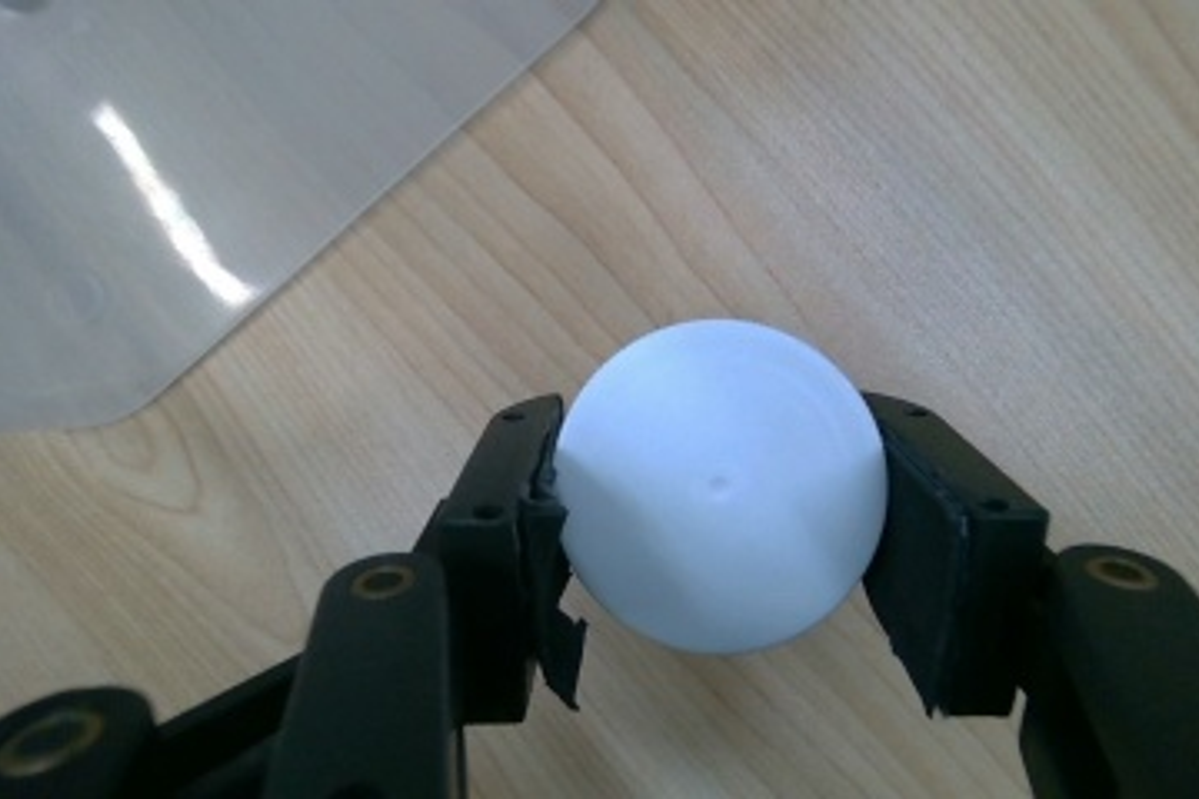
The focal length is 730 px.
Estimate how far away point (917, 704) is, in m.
0.150
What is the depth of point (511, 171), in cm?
15.4
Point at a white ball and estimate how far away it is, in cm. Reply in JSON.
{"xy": [721, 451], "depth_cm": 8.6}
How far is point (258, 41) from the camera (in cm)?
15.5
